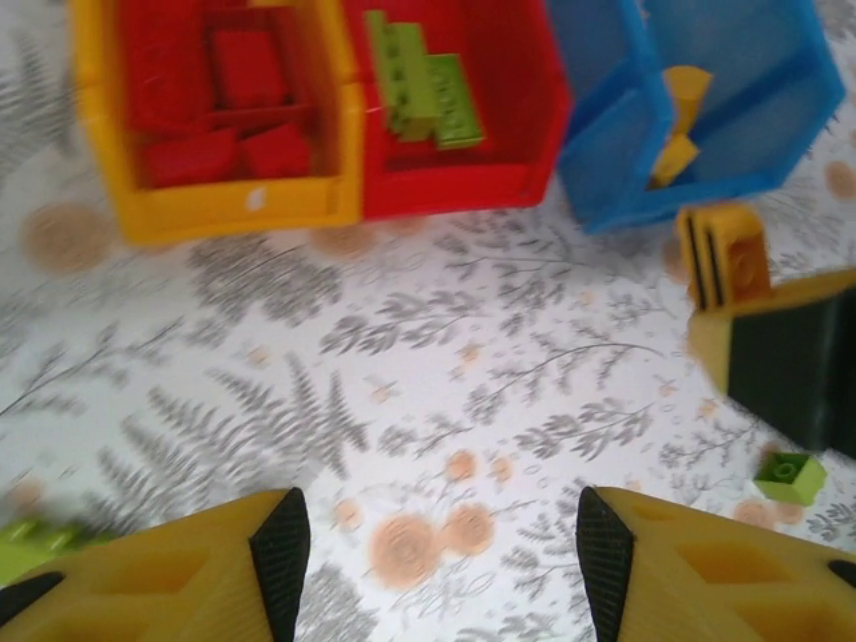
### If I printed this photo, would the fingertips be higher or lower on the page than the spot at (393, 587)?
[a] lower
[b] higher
[b] higher

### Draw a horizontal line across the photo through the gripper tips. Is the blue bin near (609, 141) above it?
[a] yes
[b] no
[a] yes

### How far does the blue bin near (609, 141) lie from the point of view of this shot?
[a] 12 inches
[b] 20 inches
[a] 12 inches

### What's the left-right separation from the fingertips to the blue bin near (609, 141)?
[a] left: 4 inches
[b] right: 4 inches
[b] right: 4 inches

